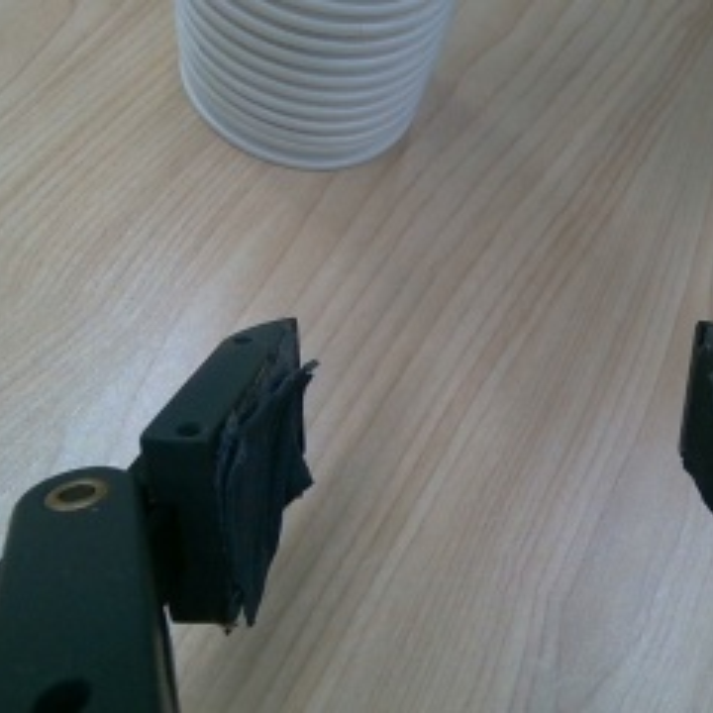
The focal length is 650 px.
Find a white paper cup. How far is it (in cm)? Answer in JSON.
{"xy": [307, 69], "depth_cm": 15.5}
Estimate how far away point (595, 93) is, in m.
0.232
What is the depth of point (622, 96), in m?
0.236
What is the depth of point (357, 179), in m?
0.190
